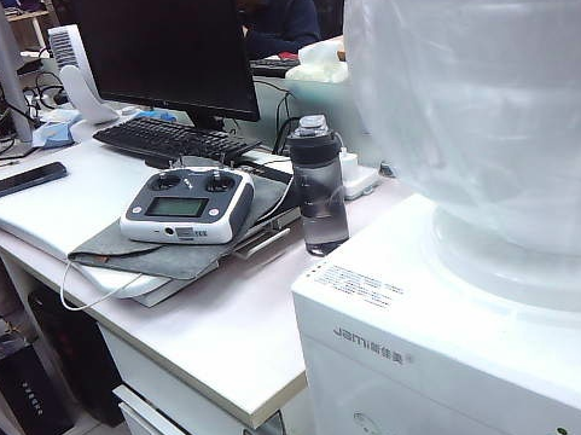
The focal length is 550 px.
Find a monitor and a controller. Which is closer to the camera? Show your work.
Monitor: pixel (169, 47), depth ≈ 105.9 cm
Controller: pixel (189, 207), depth ≈ 78.7 cm
Comparison: 78.7 < 105.9
Closer: controller
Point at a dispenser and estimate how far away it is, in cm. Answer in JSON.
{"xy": [471, 355], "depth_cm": 31.8}
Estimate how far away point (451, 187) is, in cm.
31.2
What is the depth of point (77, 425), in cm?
160.9
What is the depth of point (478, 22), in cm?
25.0
